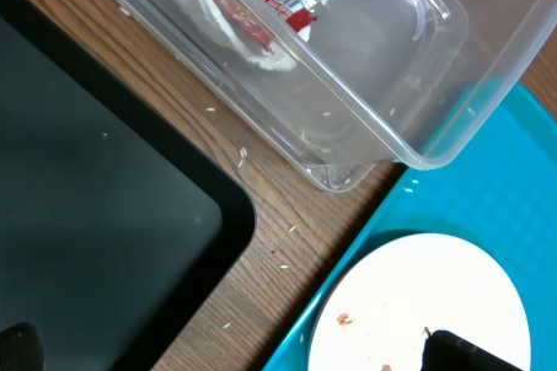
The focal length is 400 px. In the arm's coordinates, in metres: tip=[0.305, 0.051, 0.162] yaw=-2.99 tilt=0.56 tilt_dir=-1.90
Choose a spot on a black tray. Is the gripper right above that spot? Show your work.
Black tray: pixel (39, 211)
Spot straight below the gripper: (159, 265)
Gap right in the picture ≈ -0.071 m
Gap up in the picture ≈ 0.033 m
Picture right, in the arm's axes = (cos(yaw), sin(yaw)) = (cos(-2.99), sin(-2.99)) = (-0.989, -0.151)
Picture up, in the arm's axes = (-sin(yaw), cos(yaw)) = (0.151, -0.989)
Move = gap right × picture right + gap up × picture up = -0.071 × (-0.989, -0.151) + 0.033 × (0.151, -0.989) = (0.075, -0.022) m
Goal = tip + move = (0.305, 0.051) + (0.075, -0.022) = (0.380, 0.029) m
Distance to move = √(0.075² + (-0.022)²) = 0.078 m
Lined up (within 0.02 m)? 0.078 ≥ 0.02, so no
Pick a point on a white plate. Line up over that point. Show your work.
White plate: pixel (427, 283)
Spot straight below the gripper: (159, 265)
Gap right in the picture ≈ 0.201 m
Gap up in the picture ≈ -0.018 m
Picture right, in the arm's axes = (cos(yaw), sin(yaw)) = (cos(-2.99), sin(-2.99)) = (-0.989, -0.151)
Picture up, in the arm's axes = (-sin(yaw), cos(yaw)) = (0.151, -0.989)
Move = gap right × picture right + gap up × picture up = 0.201 × (-0.989, -0.151) + (-0.018) × (0.151, -0.989) = (-0.202, -0.013) m
Goal = tip + move = (0.305, 0.051) + (-0.202, -0.013) = (0.103, 0.038) m
Distance to move = √((-0.202)² + (-0.013)²) = 0.202 m
Lined up before moving (within 0.02 m)? 0.202 ≥ 0.02, so no
